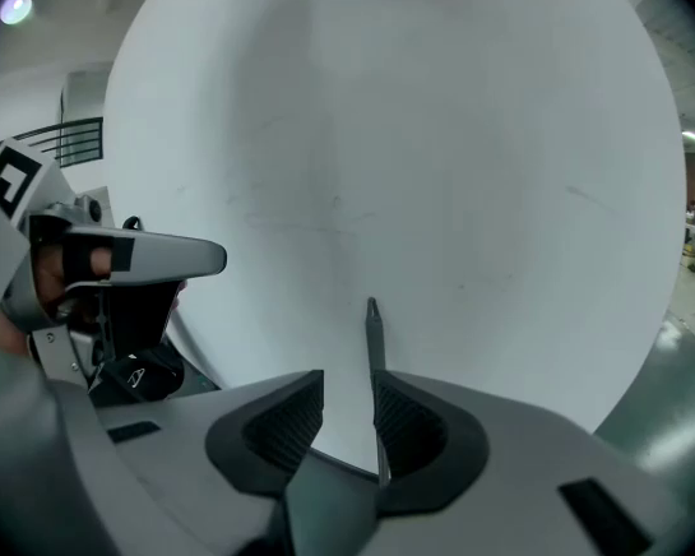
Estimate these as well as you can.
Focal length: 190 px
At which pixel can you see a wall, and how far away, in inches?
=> x=418, y=135, 5 inches
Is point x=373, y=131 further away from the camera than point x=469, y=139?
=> Yes
